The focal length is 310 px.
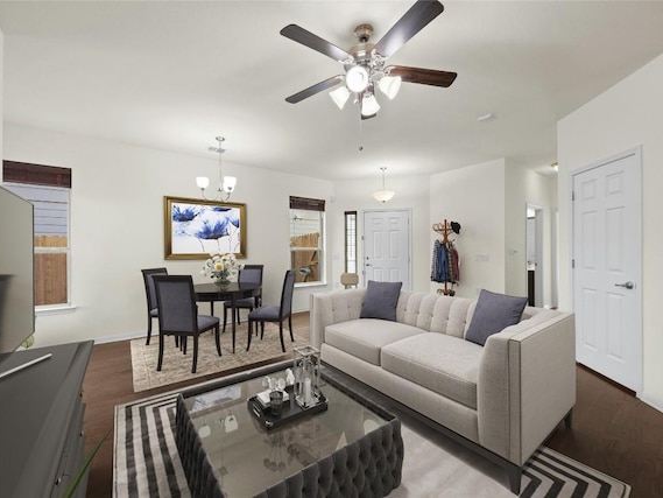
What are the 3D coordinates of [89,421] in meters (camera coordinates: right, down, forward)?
(-1.71, 1.21, 2.15)

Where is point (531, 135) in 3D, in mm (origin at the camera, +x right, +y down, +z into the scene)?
(2484, -1403, 3873)

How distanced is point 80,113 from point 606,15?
441cm

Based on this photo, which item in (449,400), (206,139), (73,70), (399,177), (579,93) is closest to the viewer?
(449,400)

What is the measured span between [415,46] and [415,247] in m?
4.19

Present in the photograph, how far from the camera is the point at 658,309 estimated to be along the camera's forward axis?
2.41m

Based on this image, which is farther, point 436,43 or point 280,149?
point 280,149

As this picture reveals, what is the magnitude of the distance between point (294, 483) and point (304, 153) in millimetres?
4042

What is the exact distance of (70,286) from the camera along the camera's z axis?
147 inches

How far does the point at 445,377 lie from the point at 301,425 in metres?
0.89

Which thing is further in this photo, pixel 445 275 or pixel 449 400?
pixel 445 275

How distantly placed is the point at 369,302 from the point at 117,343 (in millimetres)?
3247

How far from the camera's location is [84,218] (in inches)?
149

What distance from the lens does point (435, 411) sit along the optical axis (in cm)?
189

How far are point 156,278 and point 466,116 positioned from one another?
3.54 metres

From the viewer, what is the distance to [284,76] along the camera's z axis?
2.50 meters

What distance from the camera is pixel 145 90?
2.68 metres

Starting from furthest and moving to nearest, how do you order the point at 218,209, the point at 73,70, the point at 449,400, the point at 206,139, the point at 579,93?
the point at 218,209 → the point at 206,139 → the point at 579,93 → the point at 73,70 → the point at 449,400

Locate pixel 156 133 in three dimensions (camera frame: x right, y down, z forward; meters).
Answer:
(-2.10, -1.38, 3.67)

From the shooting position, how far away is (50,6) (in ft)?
5.83

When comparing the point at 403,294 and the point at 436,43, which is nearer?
the point at 436,43

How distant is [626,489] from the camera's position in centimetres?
157

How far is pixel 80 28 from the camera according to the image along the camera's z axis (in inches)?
76.5
